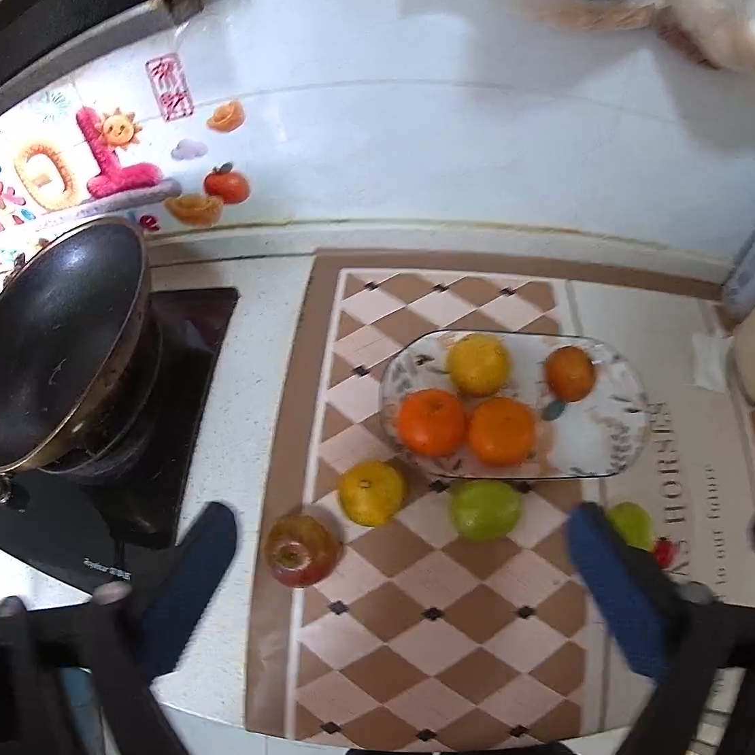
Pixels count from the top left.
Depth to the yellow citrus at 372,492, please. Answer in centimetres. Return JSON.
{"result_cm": 32.7}

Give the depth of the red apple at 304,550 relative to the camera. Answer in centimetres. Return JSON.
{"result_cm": 30.4}

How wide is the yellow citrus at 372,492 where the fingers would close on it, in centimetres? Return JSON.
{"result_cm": 5.8}

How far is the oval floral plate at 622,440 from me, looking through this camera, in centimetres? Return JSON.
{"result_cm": 38.1}

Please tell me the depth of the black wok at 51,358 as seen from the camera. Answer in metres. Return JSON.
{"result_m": 0.384}

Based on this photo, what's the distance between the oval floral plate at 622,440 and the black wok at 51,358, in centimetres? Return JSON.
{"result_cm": 66.7}

